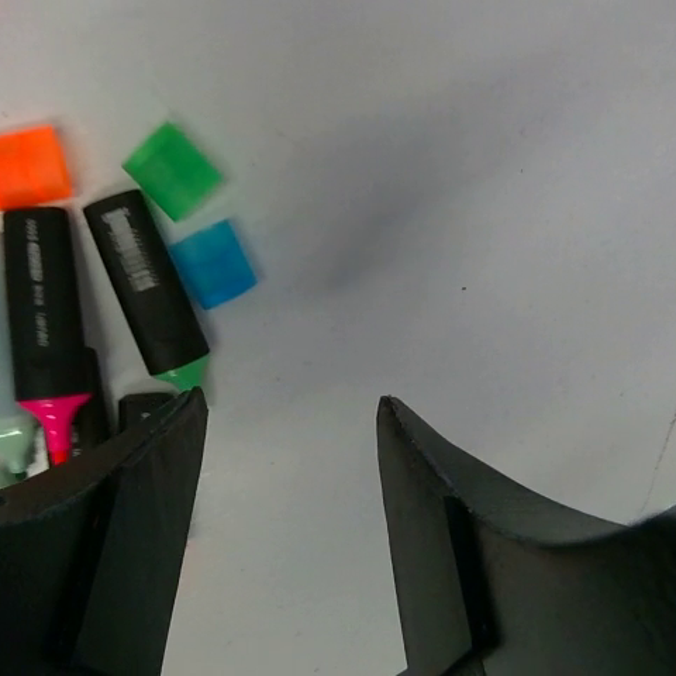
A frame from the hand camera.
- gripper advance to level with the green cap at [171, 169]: 4.3 in
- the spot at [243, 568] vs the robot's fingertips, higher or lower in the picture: lower
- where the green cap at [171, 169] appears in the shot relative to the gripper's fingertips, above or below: above
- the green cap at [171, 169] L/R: left
